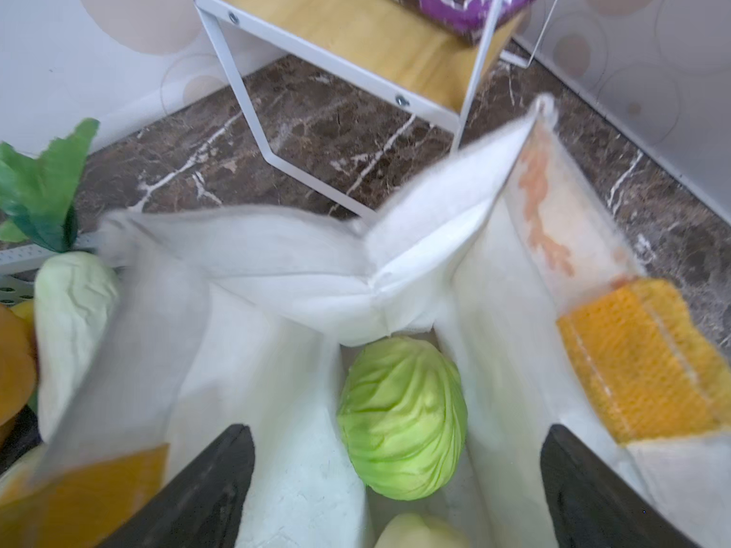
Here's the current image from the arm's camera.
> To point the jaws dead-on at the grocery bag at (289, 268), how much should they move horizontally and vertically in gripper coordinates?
left by 0.034 metres, up by 0.039 metres
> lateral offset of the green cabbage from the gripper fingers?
right by 0.006 metres
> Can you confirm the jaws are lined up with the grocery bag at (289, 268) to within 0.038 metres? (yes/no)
no
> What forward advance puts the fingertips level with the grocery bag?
0.033 metres
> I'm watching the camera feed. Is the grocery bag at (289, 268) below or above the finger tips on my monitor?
above
